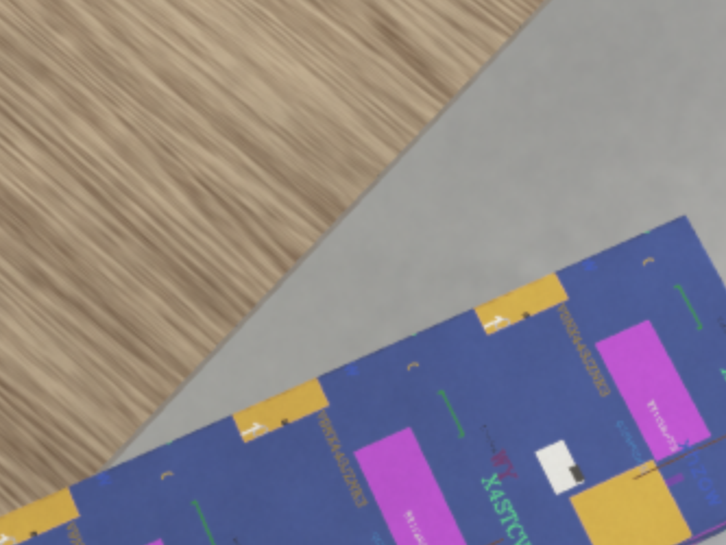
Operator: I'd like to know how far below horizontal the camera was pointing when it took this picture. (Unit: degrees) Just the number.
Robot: 70
